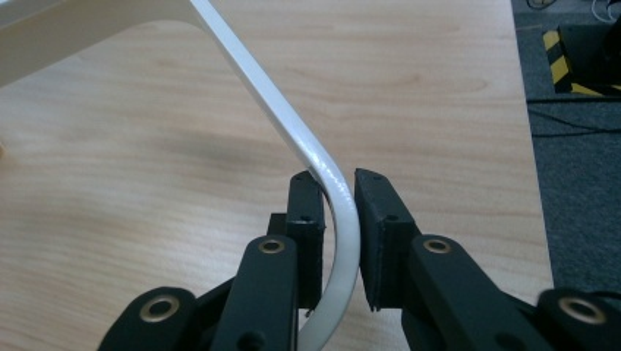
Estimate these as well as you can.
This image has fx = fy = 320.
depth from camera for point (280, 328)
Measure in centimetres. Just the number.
5.0
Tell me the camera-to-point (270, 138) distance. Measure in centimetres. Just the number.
20.4
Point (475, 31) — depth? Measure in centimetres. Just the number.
23.9
